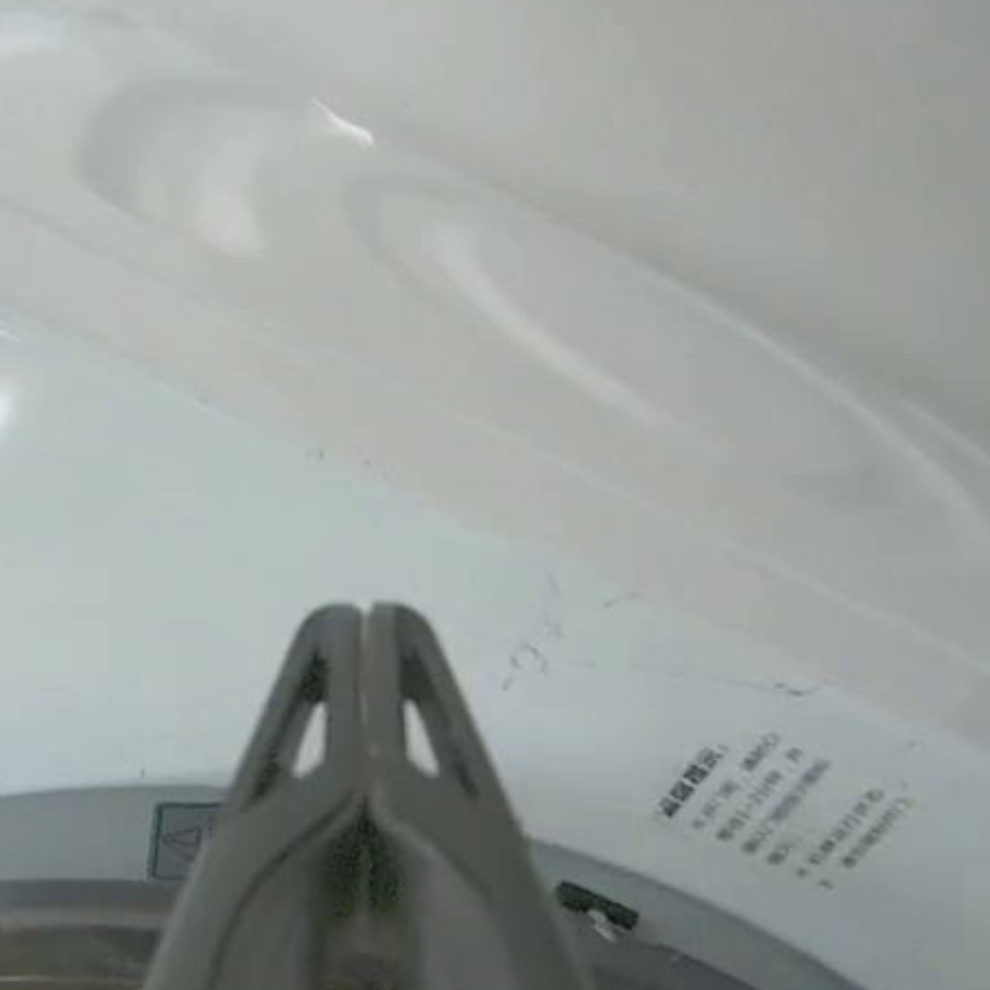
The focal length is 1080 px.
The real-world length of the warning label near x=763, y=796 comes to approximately 4.7 cm.
